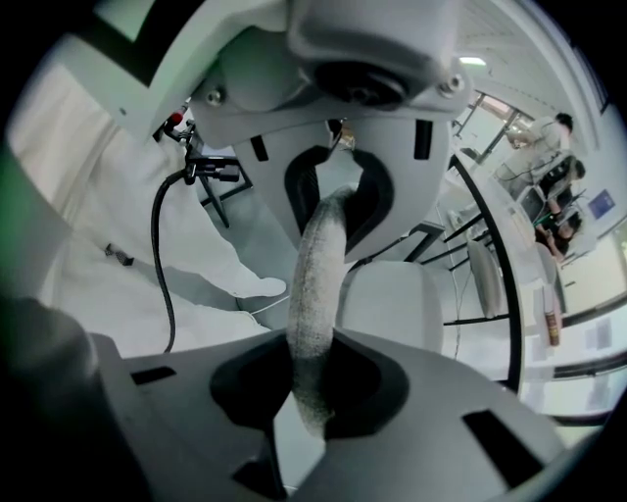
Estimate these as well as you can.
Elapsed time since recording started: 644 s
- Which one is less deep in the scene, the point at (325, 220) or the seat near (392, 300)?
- the point at (325, 220)
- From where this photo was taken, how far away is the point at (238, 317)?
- roughly 57.5 centimeters
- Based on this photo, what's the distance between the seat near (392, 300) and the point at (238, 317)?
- roughly 61.5 centimeters
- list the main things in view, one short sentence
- Grippers with black pads, a long mottled object, a black cable, white fabric, chairs, a table and some people.
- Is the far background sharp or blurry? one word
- Blurry
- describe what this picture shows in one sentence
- A fisheye view of pale gripper hardware with black pads holding a long, speckled grey object, in a bright room with people in the background.
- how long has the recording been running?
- 644 s
